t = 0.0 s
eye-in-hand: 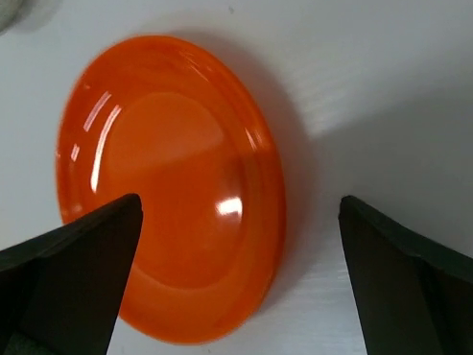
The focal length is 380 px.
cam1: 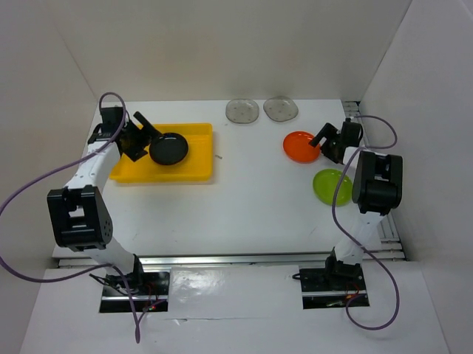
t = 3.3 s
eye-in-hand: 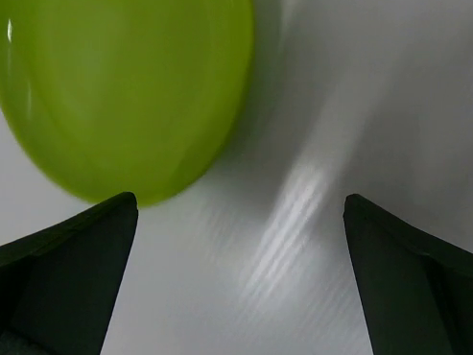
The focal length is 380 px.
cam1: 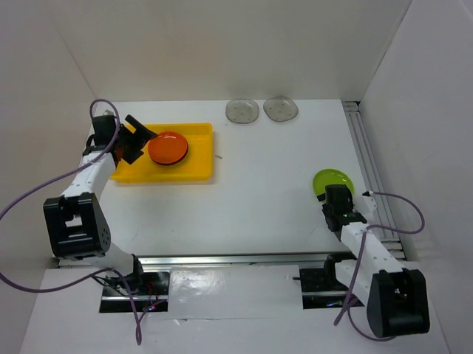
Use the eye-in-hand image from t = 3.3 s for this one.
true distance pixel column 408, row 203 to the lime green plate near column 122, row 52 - 14.5 centimetres
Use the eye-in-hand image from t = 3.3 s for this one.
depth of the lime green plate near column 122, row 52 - 18.1 centimetres
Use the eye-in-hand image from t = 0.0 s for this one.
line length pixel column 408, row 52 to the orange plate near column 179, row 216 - 13.1 centimetres
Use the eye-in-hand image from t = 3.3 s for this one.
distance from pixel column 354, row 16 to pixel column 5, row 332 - 13.8 centimetres
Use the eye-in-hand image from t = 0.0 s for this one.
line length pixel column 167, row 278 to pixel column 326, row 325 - 8.9 centimetres
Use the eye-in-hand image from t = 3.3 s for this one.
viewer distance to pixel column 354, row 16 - 13.4 centimetres
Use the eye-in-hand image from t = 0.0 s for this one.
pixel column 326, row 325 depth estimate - 16.2 centimetres
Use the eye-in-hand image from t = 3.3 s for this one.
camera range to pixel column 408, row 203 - 13.9 centimetres
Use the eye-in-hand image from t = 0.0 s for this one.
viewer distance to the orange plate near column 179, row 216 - 19.8 centimetres
